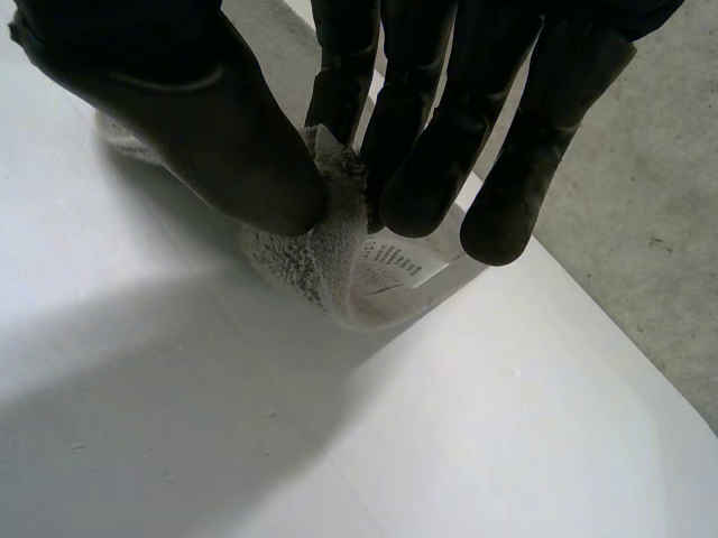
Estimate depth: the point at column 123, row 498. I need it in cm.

12 cm

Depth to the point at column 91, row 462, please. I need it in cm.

12 cm

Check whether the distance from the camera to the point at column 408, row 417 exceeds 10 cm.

Yes

